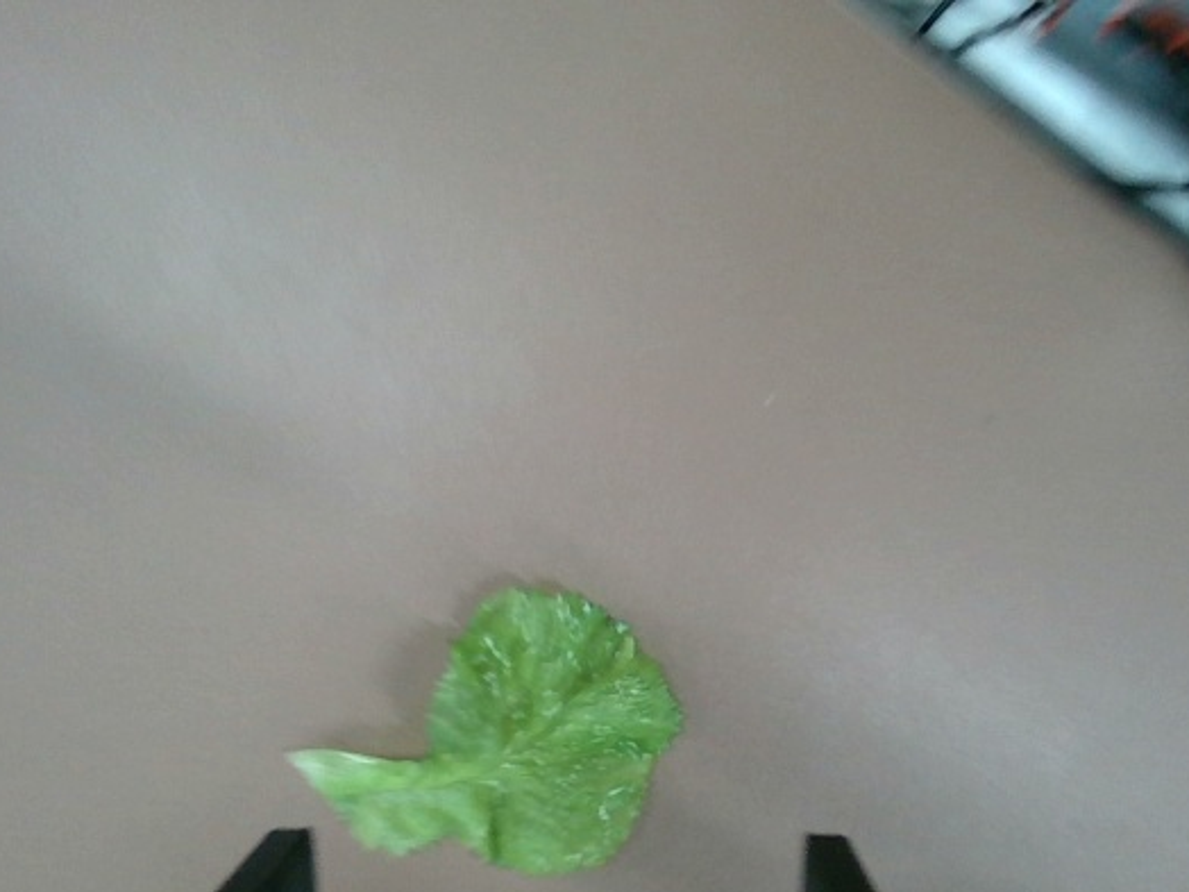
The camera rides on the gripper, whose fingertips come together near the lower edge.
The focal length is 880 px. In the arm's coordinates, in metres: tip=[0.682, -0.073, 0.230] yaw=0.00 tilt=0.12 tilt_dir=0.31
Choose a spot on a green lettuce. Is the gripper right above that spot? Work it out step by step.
Green lettuce: pixel (552, 713)
Going straight down, the gripper lands at: (534, 670)
Offset right in the picture ~ 0.007 m
Offset up in the picture ~ -0.020 m
Picture right, in the arm's axes = (cos(yaw), sin(yaw)) = (cos(0.00), sin(0.00)) = (1.000, 0.000)
Picture up, in the arm's axes = (-sin(yaw), cos(yaw)) = (0.000, 1.000)
Move = offset right * picture right + offset up * picture up = 0.007 * (1.000, 0.000) + (-0.020) * (0.000, 1.000) = (0.007, -0.020) m
Target = tip + move = (0.682, -0.073) + (0.007, -0.020) = (0.689, -0.093) m
Distance to move = sqrt(0.007**2 + (-0.020)**2) = 0.021 m
Lined up (within 0.02 m)? 0.021 >= 0.02, so no
